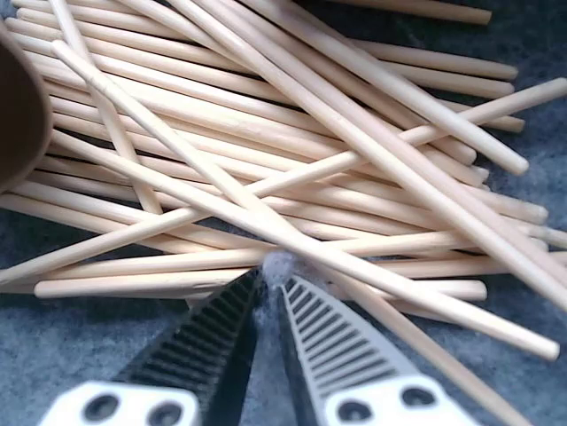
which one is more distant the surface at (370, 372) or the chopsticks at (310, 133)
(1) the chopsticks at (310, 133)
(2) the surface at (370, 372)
1

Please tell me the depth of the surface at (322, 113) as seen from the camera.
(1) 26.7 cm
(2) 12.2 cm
2

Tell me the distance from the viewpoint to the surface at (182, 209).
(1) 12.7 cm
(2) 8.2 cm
1

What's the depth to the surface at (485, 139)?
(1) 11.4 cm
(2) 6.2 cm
1

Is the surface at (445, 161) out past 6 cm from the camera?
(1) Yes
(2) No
1

